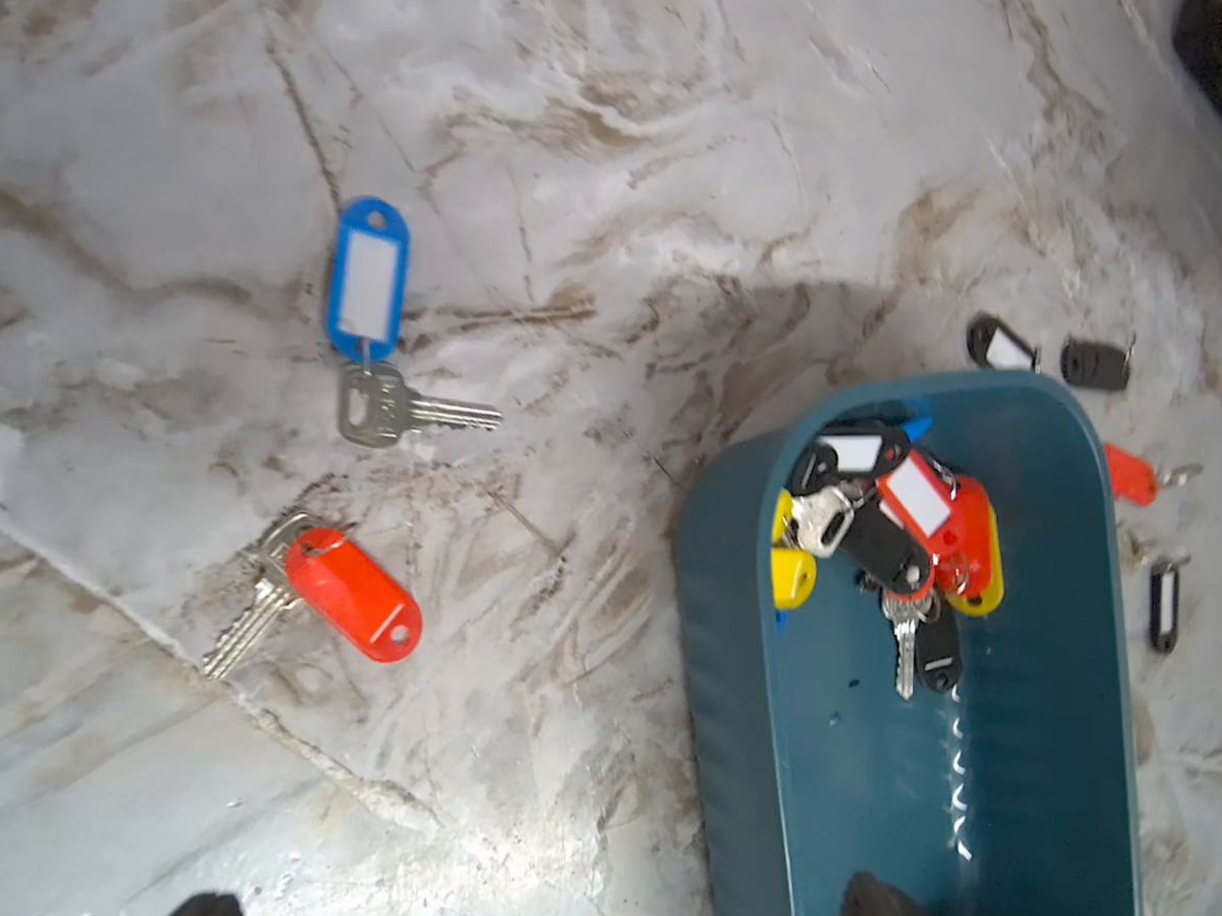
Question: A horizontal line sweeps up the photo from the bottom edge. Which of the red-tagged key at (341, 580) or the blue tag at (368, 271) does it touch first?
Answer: The red-tagged key.

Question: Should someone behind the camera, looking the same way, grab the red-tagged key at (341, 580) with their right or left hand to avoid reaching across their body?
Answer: Left.

